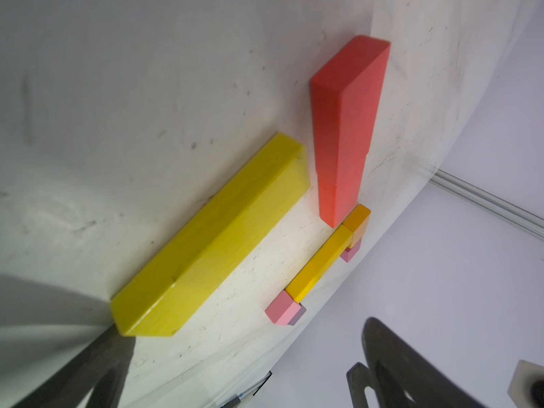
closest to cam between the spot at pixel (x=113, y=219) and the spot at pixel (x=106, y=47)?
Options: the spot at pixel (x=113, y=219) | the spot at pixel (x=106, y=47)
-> the spot at pixel (x=106, y=47)
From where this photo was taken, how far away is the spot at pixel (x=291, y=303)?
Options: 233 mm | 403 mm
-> 233 mm
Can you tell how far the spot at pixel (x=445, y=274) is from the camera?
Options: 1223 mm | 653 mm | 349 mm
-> 653 mm
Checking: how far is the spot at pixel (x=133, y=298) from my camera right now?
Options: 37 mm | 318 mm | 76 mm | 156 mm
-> 76 mm
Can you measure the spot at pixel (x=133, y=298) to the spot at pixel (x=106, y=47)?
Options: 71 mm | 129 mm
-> 71 mm
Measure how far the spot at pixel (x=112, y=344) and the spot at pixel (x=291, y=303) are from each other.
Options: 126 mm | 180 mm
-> 180 mm
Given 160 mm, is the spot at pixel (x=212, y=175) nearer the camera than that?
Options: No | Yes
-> Yes
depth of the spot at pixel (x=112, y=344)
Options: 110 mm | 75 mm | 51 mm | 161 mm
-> 75 mm
